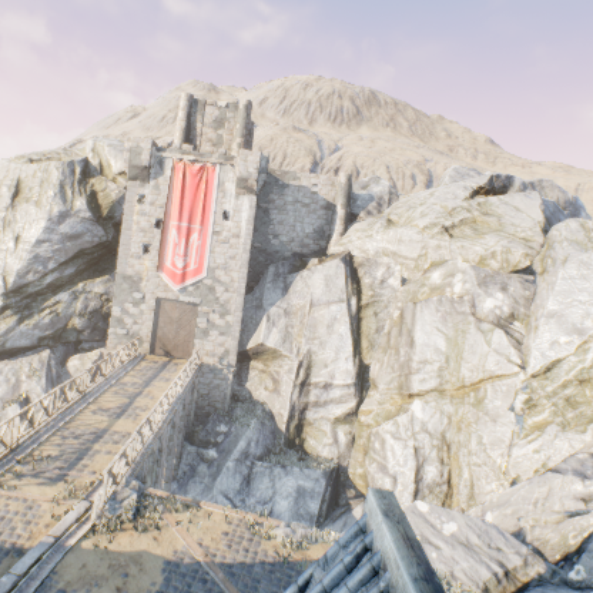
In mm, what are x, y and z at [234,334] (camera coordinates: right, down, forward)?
(-4382, 2464, 31357)

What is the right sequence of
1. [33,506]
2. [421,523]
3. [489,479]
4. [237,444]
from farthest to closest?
[237,444] → [489,479] → [421,523] → [33,506]

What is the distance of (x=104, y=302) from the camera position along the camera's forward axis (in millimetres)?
32010

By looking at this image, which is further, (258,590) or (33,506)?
(33,506)

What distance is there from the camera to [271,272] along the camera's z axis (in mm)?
33720

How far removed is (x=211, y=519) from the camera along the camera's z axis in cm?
1406

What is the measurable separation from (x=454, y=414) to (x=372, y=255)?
487 inches

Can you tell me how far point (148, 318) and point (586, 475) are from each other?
24.6 meters

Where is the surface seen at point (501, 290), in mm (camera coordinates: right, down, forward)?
(10426, -486, 24930)

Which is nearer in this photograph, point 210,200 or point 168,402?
point 168,402

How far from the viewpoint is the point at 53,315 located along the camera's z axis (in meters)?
30.8

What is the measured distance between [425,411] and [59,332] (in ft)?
80.4

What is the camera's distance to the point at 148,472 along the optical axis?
19177 millimetres

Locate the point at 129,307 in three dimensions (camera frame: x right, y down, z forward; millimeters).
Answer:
(-11682, 670, 30763)

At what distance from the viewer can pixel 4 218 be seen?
30787mm

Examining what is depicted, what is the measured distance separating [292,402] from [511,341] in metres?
13.0

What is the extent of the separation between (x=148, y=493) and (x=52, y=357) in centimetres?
2083

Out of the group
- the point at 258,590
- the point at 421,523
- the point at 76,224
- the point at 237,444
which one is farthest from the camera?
the point at 76,224

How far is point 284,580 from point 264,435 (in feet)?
56.0

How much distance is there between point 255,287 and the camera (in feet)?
112

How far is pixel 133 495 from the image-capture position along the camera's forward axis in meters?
13.9

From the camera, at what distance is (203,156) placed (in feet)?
98.8

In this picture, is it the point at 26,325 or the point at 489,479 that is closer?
the point at 489,479
